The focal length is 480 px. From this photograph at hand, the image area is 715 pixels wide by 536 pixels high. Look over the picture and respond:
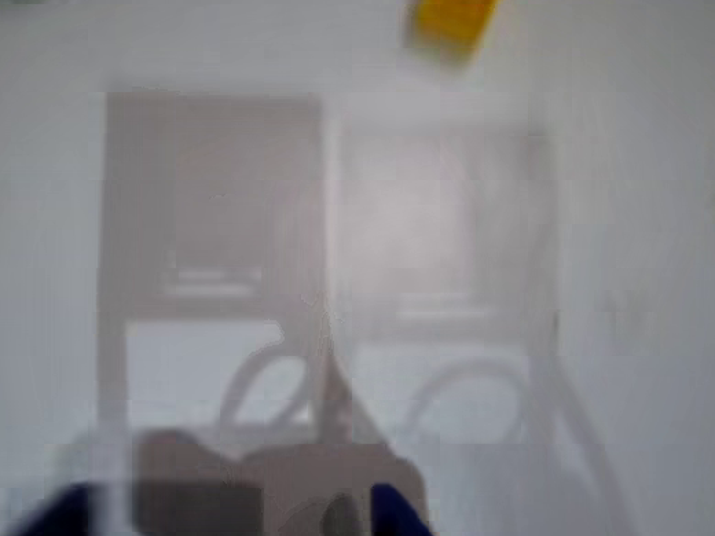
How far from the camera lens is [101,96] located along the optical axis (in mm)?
126

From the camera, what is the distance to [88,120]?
0.409ft

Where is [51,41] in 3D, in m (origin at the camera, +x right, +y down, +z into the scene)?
(-0.083, -0.061, 0.126)

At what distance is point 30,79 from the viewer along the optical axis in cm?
12.4

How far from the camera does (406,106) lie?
0.132m

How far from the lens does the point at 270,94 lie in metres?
0.130

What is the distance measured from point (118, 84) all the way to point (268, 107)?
0.132 ft

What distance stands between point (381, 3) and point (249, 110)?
4.9cm

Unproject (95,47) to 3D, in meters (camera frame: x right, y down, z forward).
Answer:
(-0.071, -0.060, 0.127)

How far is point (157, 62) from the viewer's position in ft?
0.419

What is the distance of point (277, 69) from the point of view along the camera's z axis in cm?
13.0

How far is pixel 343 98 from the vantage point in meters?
0.131

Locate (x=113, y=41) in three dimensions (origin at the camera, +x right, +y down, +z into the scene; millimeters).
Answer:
(-66, -62, 127)

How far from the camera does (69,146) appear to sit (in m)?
0.123
